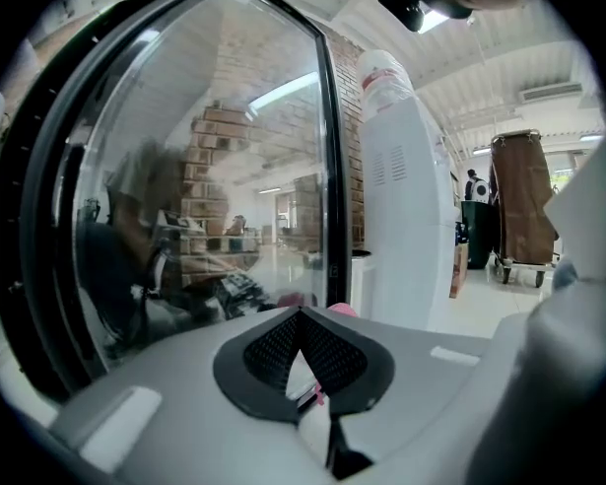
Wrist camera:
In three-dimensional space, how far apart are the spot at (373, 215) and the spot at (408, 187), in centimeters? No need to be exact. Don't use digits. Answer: Fifteen centimetres.
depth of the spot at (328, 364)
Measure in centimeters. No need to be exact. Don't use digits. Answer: Seven centimetres.
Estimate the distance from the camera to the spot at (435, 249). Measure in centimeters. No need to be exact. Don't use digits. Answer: Thirty-six centimetres.
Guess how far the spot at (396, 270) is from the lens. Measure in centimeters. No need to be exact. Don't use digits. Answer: Forty-five centimetres.
